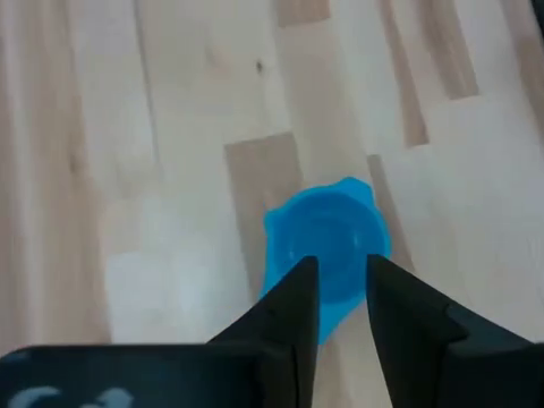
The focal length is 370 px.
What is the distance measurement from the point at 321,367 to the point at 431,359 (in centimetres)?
17.8

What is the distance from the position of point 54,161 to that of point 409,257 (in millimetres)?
239

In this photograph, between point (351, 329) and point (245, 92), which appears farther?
point (245, 92)

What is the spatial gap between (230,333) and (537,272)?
238 mm

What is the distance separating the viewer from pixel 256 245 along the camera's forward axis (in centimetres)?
23.6

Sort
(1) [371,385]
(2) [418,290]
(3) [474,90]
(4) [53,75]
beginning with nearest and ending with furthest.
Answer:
(2) [418,290], (1) [371,385], (3) [474,90], (4) [53,75]

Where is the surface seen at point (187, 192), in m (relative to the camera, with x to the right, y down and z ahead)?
(-0.054, -0.008, 0.244)

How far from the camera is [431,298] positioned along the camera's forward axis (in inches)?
2.88

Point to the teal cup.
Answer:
(323, 256)

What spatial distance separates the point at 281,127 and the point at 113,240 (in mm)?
130

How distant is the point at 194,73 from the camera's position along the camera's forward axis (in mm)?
256

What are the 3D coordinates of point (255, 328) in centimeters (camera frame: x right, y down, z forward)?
(-0.3, 2.1, 6.4)

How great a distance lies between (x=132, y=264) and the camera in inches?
9.43

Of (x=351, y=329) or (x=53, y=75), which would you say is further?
(x=53, y=75)

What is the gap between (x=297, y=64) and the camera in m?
0.252

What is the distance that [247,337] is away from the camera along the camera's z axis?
61 millimetres

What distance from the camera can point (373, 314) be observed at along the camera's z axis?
0.300ft

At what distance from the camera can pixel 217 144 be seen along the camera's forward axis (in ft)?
0.813
